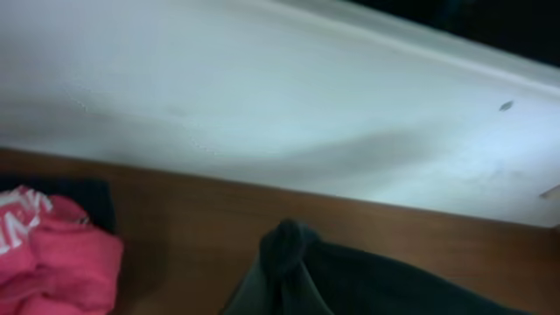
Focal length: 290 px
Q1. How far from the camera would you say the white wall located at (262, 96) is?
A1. I'd say 0.451 m.

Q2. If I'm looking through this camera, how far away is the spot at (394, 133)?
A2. Maybe 0.519 m.

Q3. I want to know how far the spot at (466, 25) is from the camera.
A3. Its depth is about 0.417 m.

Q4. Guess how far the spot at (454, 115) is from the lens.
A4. 0.487 m or so.

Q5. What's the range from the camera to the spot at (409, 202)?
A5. Depth: 0.710 m.

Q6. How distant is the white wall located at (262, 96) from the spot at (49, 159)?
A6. About 0.427 m apart.

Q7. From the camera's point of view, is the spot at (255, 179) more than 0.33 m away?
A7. yes

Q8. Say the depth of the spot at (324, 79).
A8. That's 0.427 m.

